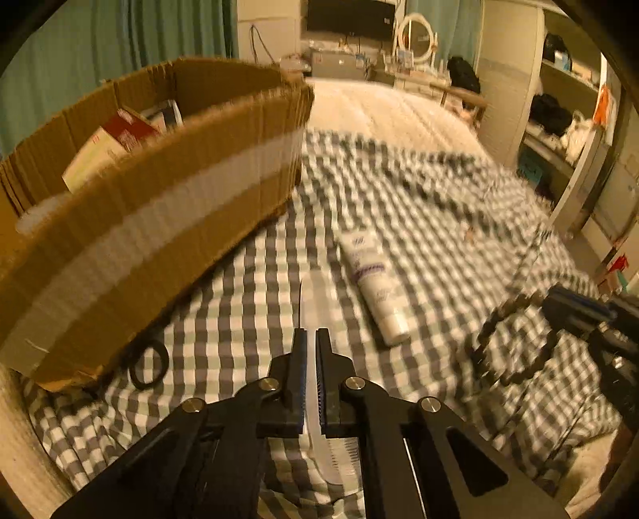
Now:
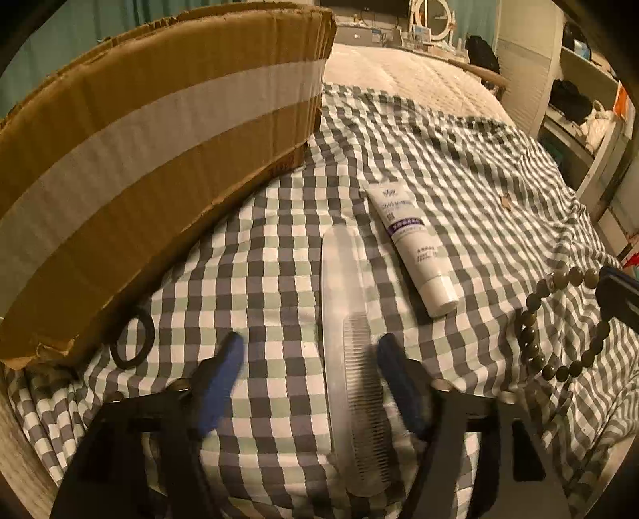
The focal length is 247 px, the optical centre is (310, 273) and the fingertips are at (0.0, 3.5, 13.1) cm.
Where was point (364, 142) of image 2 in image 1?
[339, 192]
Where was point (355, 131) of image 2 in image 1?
[331, 182]
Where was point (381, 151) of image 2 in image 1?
[354, 198]
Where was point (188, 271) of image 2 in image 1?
[194, 310]
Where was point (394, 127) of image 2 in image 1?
[368, 172]
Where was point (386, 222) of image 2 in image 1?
[354, 268]
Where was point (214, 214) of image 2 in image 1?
[213, 264]
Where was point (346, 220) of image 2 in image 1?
[321, 266]
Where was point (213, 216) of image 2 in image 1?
[213, 265]
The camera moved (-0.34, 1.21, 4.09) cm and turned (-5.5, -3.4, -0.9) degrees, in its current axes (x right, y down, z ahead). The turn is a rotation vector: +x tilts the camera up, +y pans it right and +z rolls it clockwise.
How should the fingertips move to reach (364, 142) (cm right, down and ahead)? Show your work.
Same point in image 1: (339, 192)
Lens distortion: too large to triangulate
Estimated depth: about 21.1 cm
Right of the camera: about 5.2 cm
Down from the camera: about -12.7 cm
From the fingertips = (right, down, depth) - fingertips = (5.2, -12.7, 21.1) - (0.0, 3.5, 13.1) = (5.2, -16.2, 8.0) cm
Between the fingers? no
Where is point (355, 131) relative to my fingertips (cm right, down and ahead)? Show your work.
Same point in image 1: (331, 182)
Lens distortion: too large to triangulate
Estimated depth: about 21.5 cm
Right of the camera: about 4.4 cm
Down from the camera: about -14.2 cm
From the fingertips = (right, down, depth) - fingertips = (4.4, -14.2, 21.5) - (0.0, 3.5, 13.1) = (4.4, -17.7, 8.4) cm
Between the fingers? no
